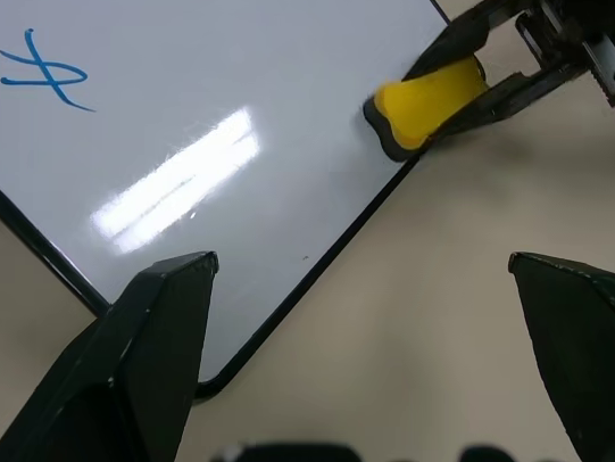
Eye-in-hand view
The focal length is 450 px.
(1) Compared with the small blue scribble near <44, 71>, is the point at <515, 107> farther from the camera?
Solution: yep
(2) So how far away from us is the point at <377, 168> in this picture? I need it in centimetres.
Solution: That's 22.0 cm.
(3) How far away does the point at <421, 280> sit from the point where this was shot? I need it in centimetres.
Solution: The camera is 20.1 cm from the point at <421, 280>.
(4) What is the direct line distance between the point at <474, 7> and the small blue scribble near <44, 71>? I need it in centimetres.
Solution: Best guess: 18.6 cm.
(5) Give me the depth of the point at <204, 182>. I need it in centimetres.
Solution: I'd say 17.2 cm.
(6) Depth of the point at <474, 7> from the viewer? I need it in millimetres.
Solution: Its depth is about 212 mm.
